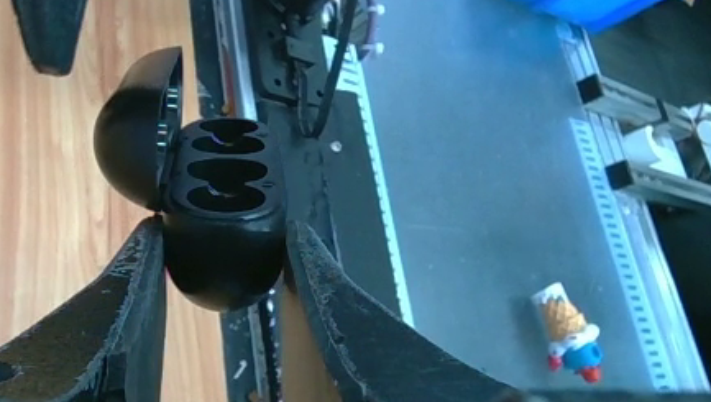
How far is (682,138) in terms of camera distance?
3.379ft

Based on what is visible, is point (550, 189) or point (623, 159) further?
point (623, 159)

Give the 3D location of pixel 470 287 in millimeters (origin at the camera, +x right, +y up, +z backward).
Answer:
(87, -68, -590)

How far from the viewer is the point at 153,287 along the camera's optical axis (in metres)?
0.11

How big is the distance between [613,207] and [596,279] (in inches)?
4.65

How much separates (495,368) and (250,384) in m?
0.23

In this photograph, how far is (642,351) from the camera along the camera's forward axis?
2.487 ft

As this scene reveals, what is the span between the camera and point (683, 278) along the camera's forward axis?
0.90 m

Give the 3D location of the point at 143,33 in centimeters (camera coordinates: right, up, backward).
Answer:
(-13.7, 10.8, -43.7)

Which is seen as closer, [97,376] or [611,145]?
[97,376]

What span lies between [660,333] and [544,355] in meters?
0.23

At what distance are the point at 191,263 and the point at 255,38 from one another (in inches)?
15.56

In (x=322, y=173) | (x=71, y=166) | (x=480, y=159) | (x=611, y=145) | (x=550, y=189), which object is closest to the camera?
(x=71, y=166)

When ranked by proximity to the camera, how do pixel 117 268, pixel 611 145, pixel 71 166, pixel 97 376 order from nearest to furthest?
pixel 97 376, pixel 117 268, pixel 71 166, pixel 611 145

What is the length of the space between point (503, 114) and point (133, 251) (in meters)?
0.65

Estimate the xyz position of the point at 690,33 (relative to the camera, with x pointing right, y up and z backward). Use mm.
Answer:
(2013, 1037, -4673)

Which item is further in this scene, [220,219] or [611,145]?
[611,145]

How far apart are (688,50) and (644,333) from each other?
4.20 metres

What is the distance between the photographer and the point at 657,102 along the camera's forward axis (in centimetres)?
97.7

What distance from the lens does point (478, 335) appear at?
1.894 feet

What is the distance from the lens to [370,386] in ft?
0.24

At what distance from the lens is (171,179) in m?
0.13

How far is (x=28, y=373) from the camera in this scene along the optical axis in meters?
0.07
